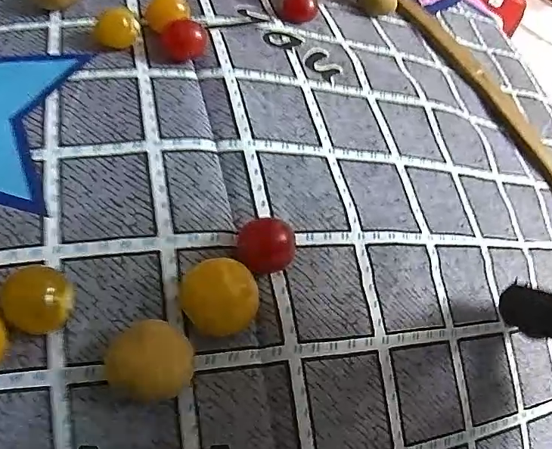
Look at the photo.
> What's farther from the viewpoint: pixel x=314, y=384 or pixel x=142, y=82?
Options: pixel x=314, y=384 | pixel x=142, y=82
pixel x=142, y=82
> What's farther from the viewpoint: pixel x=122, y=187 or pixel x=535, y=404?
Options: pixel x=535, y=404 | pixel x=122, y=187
pixel x=535, y=404
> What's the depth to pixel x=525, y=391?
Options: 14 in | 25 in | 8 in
8 in
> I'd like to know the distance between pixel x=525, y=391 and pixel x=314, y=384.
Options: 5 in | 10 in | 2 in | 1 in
5 in
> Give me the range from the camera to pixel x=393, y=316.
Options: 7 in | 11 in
7 in
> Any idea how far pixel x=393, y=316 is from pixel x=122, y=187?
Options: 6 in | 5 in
5 in
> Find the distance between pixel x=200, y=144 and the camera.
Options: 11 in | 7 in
7 in
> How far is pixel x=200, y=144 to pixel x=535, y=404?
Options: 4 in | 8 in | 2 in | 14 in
8 in
